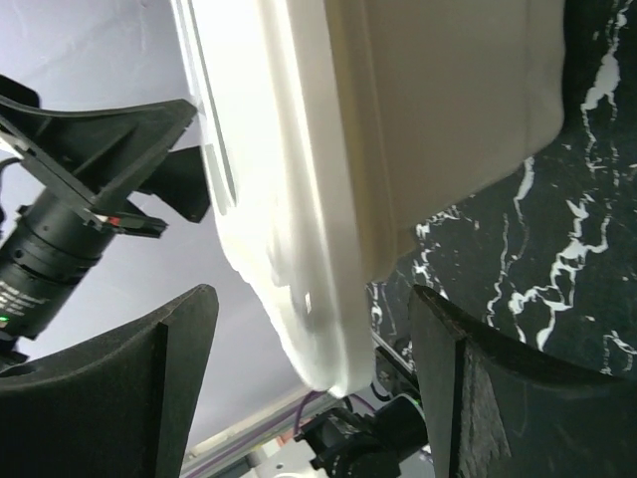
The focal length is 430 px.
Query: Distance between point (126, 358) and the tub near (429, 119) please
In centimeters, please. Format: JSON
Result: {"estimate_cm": 12.9}
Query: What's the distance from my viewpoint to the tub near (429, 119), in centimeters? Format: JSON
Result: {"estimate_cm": 16.1}
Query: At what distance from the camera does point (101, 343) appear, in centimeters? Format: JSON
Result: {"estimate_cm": 9.4}
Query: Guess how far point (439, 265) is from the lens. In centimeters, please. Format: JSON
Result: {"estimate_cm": 38.0}
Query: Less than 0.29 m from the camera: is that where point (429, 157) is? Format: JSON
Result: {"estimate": true}
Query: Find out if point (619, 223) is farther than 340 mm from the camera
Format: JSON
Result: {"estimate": false}
